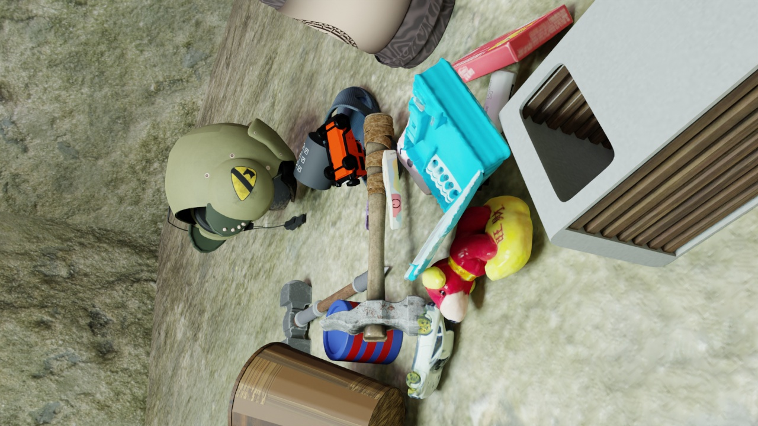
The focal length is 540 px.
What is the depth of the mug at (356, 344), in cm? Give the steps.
Edge pixels: (323, 332), (402, 332)
Physical span: about 10.4 cm
Apparent span = 402 - 323 = 79 px
Depth = focal length * physical span / apparent span = 540 * 10.4 / 79 = 71.1 cm
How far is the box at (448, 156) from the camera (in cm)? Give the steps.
Edge pixels: (416, 75), (424, 270)
Physical span: about 18.2 cm
Apparent span = sqrt((424 - 416)^2 + (270 - 75)^2) = 195 px
Depth = focal length * physical span / apparent span = 540 * 18.2 / 195 = 50.4 cm
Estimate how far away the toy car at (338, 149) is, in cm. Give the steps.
Edge pixels: (335, 114), (348, 186)
Physical span: about 10.2 cm
Apparent span = sqrt((348 - 335)^2 + (186 - 114)^2) = 73 px
Depth = focal length * physical span / apparent span = 540 * 10.2 / 73 = 75.5 cm
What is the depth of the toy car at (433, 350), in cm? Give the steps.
Edge pixels: (436, 307), (418, 399)
Physical span: about 10.0 cm
Apparent span = sqrt((436 - 418)^2 + (399 - 307)^2) = 94 px
Depth = focal length * physical span / apparent span = 540 * 10.0 / 94 = 57.4 cm
